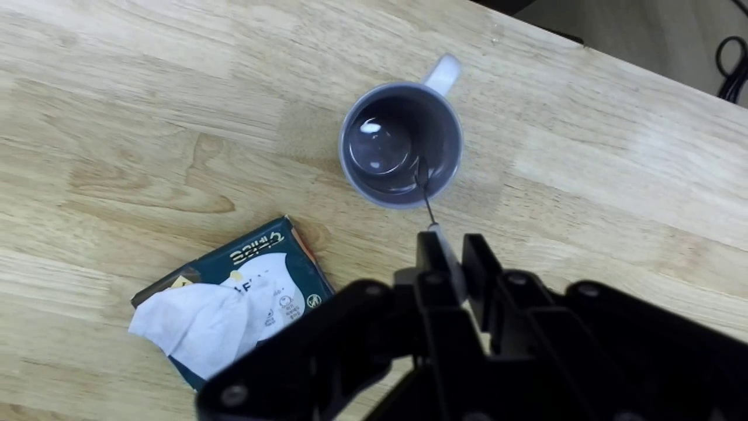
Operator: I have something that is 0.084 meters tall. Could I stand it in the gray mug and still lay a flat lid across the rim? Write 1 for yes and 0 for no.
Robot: 1
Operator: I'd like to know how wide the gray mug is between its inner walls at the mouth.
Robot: 0.077 meters.
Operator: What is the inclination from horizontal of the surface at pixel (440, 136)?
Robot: 85°.
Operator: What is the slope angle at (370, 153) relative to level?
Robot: 1°.
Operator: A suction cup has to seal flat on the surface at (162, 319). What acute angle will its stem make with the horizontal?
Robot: 87°.
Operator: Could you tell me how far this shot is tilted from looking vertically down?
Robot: 12°.
